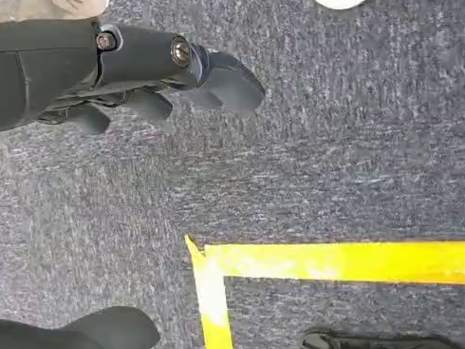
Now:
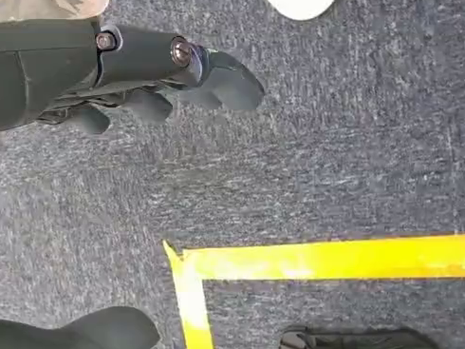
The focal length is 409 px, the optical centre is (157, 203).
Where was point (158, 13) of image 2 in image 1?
[188, 1]
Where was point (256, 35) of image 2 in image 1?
[290, 25]
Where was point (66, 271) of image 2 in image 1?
[85, 262]
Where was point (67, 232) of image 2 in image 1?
[88, 223]
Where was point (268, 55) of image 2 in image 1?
[301, 46]
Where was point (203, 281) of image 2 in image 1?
[225, 277]
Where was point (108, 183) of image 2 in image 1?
[131, 174]
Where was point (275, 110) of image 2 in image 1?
[307, 104]
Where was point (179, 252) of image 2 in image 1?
[201, 247]
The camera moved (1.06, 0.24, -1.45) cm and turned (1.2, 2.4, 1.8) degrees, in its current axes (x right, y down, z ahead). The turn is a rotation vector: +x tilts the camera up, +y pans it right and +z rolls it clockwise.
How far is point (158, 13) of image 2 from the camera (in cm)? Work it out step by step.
Same point in image 1: (188, 1)
Lens distortion: small
Corrected for the turn = (188, 1) rotated by (-1.2, -2.4, -1.8) degrees = (164, 11)
Disparity in x = 164 - 158 = 6 px, too small to triangulate
Estimated depth ~ 71.4 cm
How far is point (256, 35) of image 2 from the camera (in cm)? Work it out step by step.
Same point in image 1: (290, 25)
Lens distortion: small
Corrected for the turn = (290, 25) rotated by (-1.2, -2.4, -1.8) degrees = (265, 33)
Disparity in x = 265 - 256 = 9 px, too small to triangulate
Estimated depth ~ 63.4 cm
